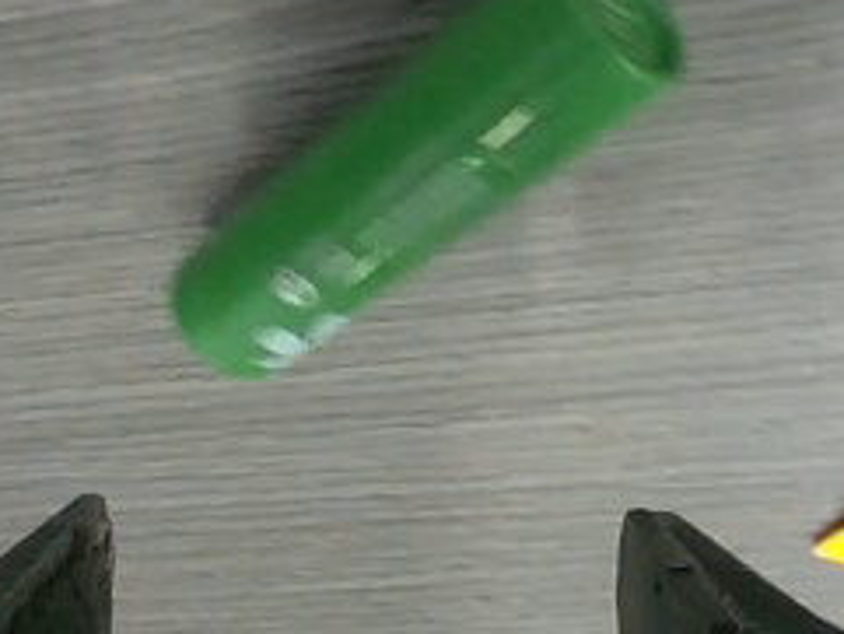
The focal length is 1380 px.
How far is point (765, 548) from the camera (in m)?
0.207
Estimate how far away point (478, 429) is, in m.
0.196
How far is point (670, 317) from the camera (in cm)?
17.6
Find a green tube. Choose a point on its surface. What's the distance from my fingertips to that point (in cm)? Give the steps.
Where the fingertips would meet: at (378, 530), depth ≈ 14.9 cm
Green tube: at (565, 47), depth ≈ 13.1 cm
Forward = object depth - fingertip depth = 13.1 - 14.9 = -1.8 cm
Right of the fingertips ≈ 1.8 cm
Down from the fingertips ≈ -4.8 cm
Distance = √(forward² + right² + down²) = √((-1.8)² + 1.8² + (-4.8)²) = 5.4 cm
